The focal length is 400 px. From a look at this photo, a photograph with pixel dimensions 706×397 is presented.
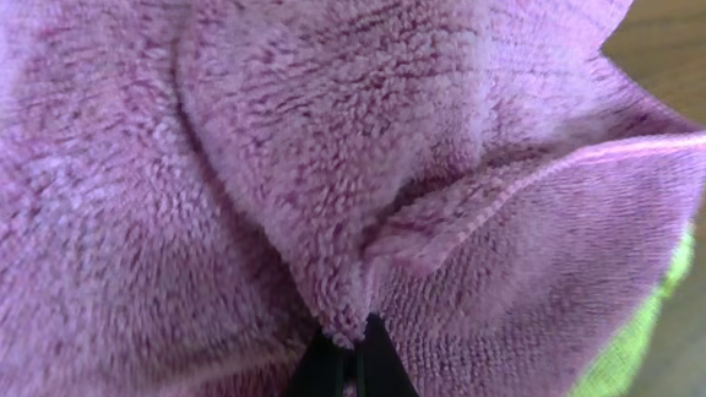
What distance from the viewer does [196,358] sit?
109 mm

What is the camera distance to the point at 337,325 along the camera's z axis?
0.09 meters

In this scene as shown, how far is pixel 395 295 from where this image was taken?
0.12 m

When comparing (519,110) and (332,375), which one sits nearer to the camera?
(332,375)

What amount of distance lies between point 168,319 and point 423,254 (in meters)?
0.08

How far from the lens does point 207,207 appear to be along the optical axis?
119 mm

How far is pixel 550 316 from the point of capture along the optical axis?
0.14 m

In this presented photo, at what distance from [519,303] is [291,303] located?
0.08 metres

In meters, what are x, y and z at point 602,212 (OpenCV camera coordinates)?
(0.093, 0.005, 0.148)

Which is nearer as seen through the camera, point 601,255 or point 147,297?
point 147,297

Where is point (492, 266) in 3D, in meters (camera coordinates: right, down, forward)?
(0.046, 0.023, 0.132)

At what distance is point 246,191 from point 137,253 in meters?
0.04

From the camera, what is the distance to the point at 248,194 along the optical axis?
117 millimetres

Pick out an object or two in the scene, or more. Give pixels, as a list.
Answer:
- purple cloth (244, 167)

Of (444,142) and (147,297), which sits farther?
(444,142)

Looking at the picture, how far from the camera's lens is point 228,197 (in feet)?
0.39

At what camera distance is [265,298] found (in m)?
0.11

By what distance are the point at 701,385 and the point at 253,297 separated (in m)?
0.16
